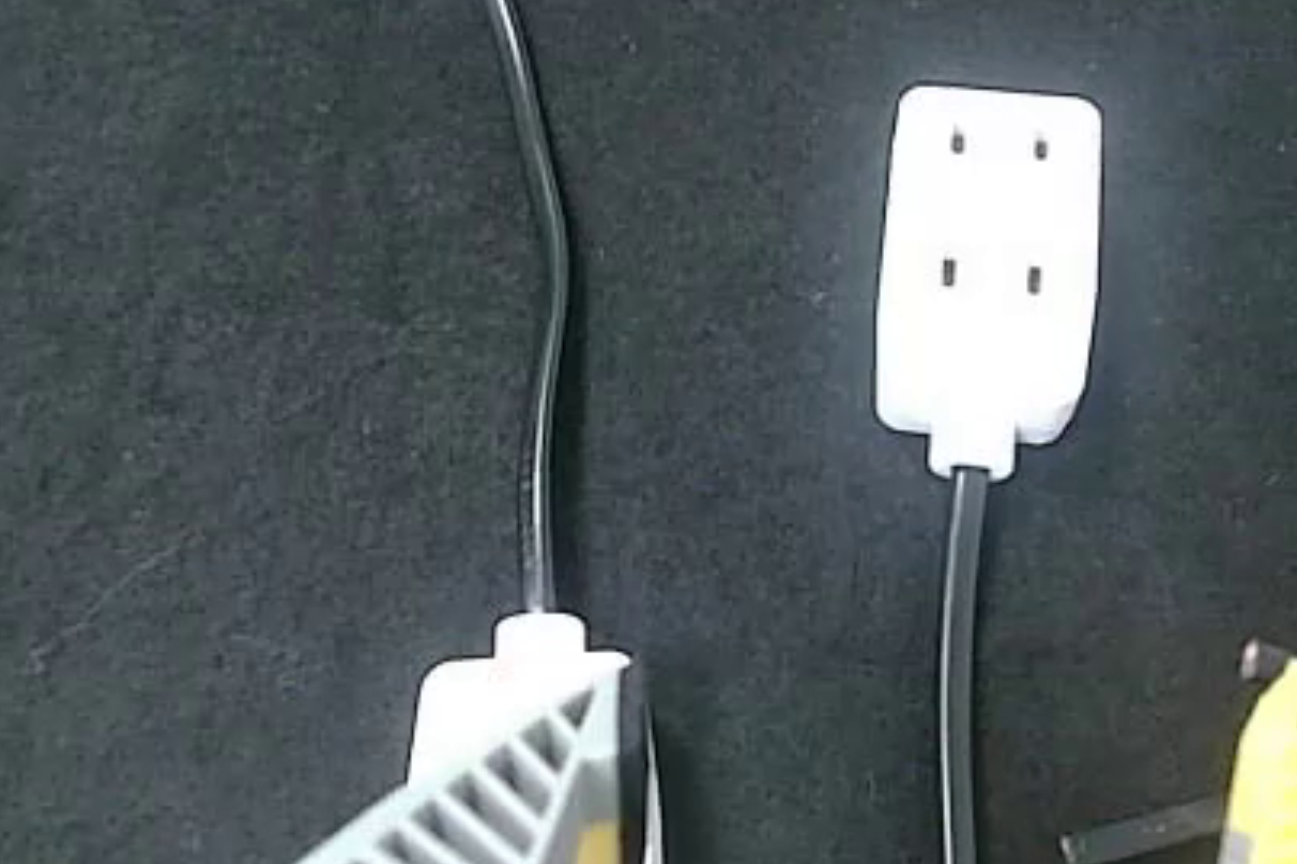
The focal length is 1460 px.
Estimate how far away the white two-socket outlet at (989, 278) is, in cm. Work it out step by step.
Physical size ≈ 5.3 cm
Edge pixels: (974, 463), (1005, 92)
Size in pixels = √((1005 - 974)² + (463 - 92)²) = 372 px
Depth = focal length · physical size / size in pixels = 1460 · 5.3 / 372 = 20.8 cm
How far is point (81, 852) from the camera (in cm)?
18.7
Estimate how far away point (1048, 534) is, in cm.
20.4
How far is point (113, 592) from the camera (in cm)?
20.0
